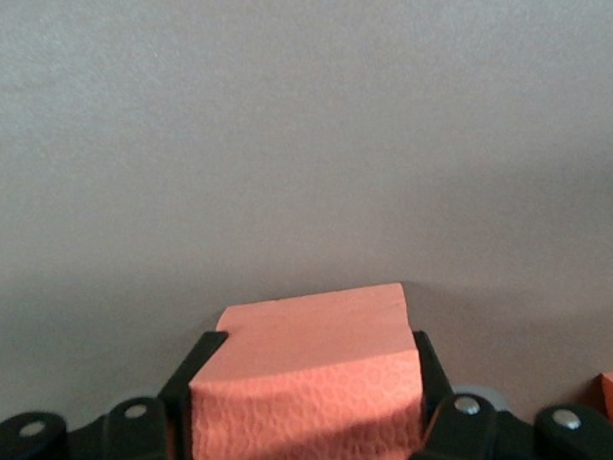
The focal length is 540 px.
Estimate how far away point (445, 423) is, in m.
0.106
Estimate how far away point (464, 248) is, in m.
0.186
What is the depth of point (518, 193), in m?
0.184
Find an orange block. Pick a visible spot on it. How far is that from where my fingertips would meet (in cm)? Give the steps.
Where the fingertips would meet: at (315, 353), depth ≈ 16.4 cm
Orange block: at (309, 394), depth ≈ 11.1 cm
Ahead = object depth - fingertip depth = 11.1 - 16.4 = -5.3 cm
Right of the fingertips ≈ 0.2 cm
Down from the fingertips ≈ -1.0 cm
Total distance = √(ahead² + right² + down²) = √((-5.3)² + 0.2² + (-1.0)²) = 5.4 cm
